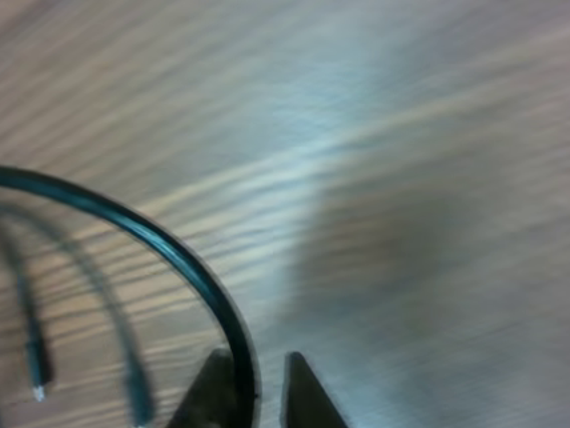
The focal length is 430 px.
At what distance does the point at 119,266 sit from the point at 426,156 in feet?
0.508

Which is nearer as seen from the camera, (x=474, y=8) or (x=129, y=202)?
(x=474, y=8)

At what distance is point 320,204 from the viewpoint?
0.197 metres

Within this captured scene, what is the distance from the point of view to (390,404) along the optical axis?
202 mm

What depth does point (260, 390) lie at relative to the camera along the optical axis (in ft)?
0.688

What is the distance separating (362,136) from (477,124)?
1.88 inches

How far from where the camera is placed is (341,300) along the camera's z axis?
20.0 cm

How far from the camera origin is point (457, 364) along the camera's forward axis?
19.6cm

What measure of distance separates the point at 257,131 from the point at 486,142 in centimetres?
9.9

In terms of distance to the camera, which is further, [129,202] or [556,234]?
[129,202]

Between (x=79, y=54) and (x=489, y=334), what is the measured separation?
0.231 meters

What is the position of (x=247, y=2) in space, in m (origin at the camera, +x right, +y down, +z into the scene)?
(-0.017, -0.095, 0.193)

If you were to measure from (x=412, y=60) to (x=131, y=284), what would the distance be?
0.551 ft

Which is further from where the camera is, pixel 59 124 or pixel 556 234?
pixel 59 124

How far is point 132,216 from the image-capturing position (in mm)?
210

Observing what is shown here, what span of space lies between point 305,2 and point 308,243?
0.351 ft

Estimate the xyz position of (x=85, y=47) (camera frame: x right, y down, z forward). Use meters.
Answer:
(-0.097, -0.081, 0.205)

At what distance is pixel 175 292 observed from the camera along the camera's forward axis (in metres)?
0.211

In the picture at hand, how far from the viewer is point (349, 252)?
198mm

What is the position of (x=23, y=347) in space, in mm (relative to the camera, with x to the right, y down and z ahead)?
(-141, 72, 225)

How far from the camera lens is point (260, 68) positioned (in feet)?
0.640
